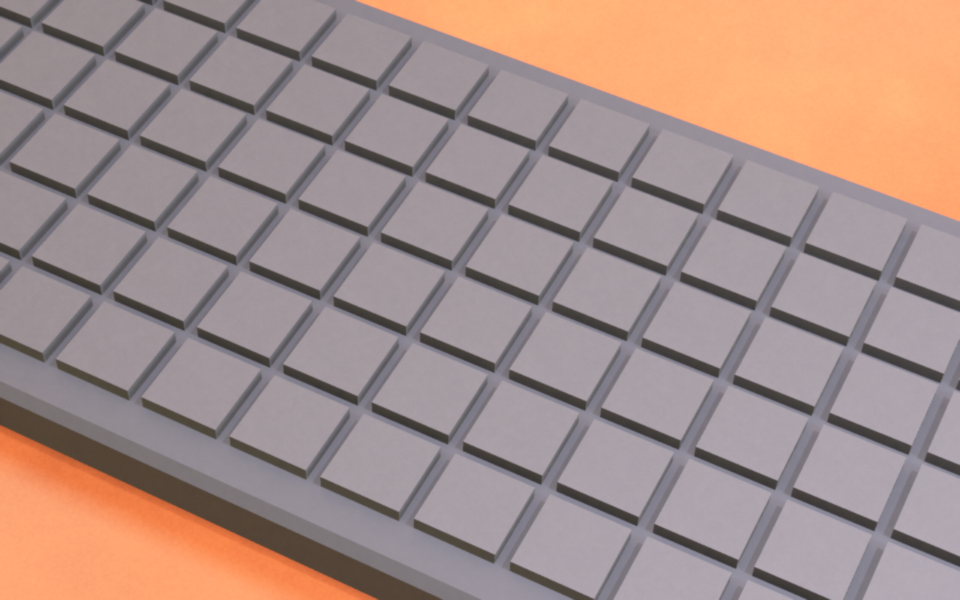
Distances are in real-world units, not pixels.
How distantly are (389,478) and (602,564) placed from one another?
41mm

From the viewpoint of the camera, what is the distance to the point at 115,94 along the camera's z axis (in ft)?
1.326

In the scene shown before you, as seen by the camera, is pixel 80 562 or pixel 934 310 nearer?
pixel 80 562

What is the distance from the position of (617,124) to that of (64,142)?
0.115 metres

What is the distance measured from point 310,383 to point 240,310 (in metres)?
0.021

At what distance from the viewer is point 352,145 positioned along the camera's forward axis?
39.7cm

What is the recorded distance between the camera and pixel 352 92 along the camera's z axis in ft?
1.334

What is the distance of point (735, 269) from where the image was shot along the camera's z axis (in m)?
0.377

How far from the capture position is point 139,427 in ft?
1.154

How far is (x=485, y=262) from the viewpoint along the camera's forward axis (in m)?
0.377

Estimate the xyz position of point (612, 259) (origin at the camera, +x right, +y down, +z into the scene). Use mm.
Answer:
(26, -8, 378)

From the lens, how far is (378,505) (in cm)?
34.0

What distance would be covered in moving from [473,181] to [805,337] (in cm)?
7.5

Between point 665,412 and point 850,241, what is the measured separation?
0.194ft

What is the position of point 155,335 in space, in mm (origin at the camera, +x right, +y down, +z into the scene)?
(-61, 7, 362)

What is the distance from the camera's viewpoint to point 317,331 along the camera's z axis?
364 millimetres

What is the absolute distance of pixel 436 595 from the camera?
0.333 m

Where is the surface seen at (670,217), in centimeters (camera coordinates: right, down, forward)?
(3.8, -1.7, 38.6)

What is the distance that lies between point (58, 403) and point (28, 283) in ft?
0.093
